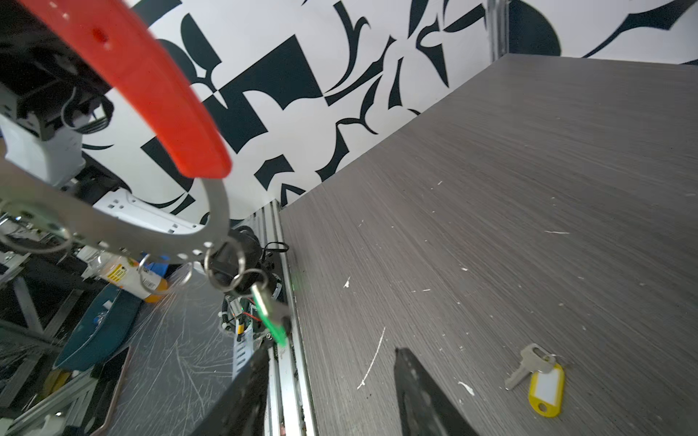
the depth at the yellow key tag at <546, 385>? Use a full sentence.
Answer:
In this image, the depth of the yellow key tag at <546, 385> is roughly 22.8 centimeters.
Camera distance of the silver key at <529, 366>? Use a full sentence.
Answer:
The silver key at <529, 366> sits 24.1 centimeters from the camera.
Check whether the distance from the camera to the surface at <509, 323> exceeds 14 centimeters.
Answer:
yep
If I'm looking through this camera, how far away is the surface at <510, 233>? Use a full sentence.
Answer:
The surface at <510, 233> lies at roughly 33.5 centimeters from the camera.
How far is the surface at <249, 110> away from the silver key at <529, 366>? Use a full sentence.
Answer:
Taking depth into account, the surface at <249, 110> and the silver key at <529, 366> are 65.2 centimeters apart.
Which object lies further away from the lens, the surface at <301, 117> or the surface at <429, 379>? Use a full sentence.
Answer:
Of the surface at <301, 117> and the surface at <429, 379>, the camera is farther from the surface at <301, 117>.
